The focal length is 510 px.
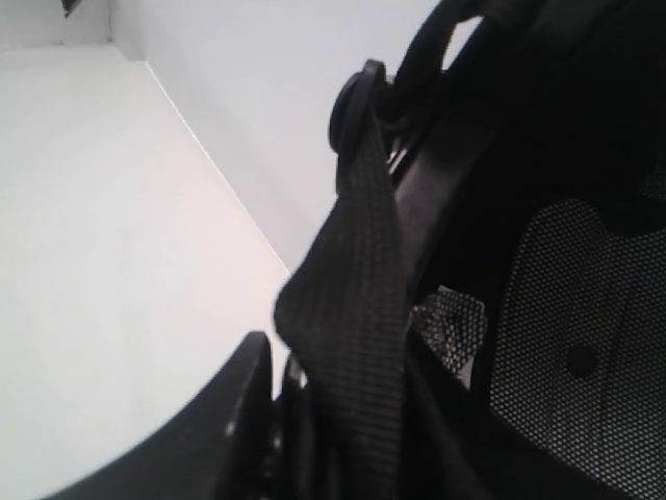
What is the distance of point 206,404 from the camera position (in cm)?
8.4

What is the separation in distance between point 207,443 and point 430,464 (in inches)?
1.23

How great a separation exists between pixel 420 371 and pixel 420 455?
0.018m

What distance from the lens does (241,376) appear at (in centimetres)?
9.3

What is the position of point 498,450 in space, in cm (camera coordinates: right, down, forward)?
(2.3, 3.0, 7.0)

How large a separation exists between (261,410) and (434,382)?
0.104 feet

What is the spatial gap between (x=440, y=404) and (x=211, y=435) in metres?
0.036

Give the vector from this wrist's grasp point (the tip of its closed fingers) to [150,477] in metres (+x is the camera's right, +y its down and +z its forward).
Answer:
(-0.022, -0.001, -0.056)

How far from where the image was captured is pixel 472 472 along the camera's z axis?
64 millimetres

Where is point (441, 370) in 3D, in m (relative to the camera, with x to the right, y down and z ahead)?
(0.020, 0.026, 0.095)

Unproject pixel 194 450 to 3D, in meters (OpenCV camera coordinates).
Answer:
(-0.019, 0.030, 0.070)

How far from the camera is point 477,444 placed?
7.2 centimetres

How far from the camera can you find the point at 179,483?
6.2 cm

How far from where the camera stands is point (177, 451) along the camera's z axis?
0.231 ft

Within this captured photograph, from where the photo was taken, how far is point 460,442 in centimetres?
7.2

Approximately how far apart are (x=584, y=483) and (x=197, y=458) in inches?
1.90

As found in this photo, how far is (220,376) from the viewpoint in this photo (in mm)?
93

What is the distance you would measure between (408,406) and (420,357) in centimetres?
1.4

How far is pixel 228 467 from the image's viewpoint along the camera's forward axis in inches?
2.64
